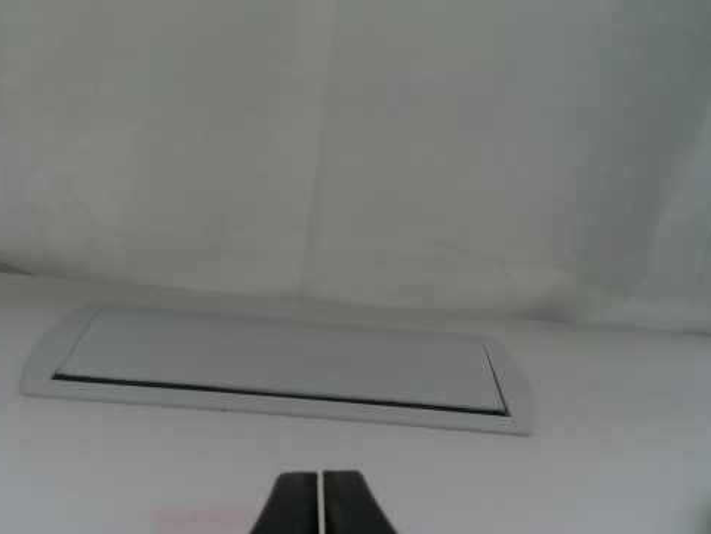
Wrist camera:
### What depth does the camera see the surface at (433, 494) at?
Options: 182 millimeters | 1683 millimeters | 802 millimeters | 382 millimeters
382 millimeters

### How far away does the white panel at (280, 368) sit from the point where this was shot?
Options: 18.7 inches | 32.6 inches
18.7 inches

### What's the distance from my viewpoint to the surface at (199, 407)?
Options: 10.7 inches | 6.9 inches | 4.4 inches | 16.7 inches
16.7 inches

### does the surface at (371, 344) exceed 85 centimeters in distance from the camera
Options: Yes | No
No

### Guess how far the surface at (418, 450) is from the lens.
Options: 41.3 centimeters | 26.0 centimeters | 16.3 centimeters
41.3 centimeters

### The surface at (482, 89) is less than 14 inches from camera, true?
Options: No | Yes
No

